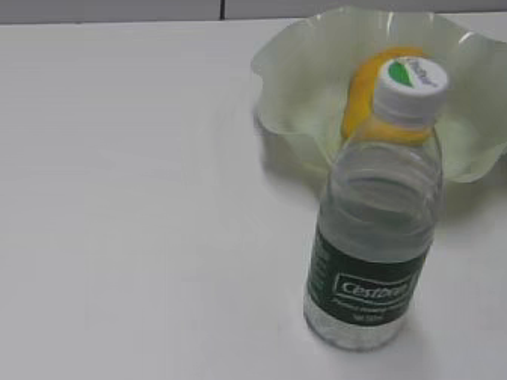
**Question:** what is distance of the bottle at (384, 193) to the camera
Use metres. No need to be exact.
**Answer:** 0.36 metres

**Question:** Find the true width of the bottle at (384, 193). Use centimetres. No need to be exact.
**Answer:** 5 centimetres

